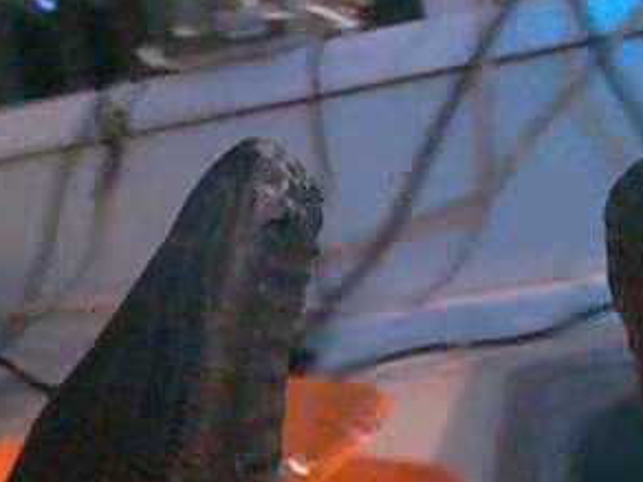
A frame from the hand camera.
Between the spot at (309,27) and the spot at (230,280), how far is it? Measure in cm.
54.4
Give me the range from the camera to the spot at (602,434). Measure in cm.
43.8
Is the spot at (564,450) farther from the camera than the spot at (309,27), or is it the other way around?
spot at (309,27)
